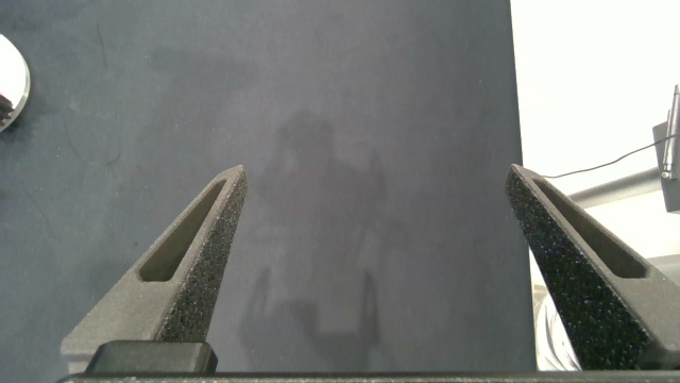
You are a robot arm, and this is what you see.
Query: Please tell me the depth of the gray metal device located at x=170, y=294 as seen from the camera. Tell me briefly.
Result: Measured from the camera, the gray metal device located at x=170, y=294 is 7.3 cm away.
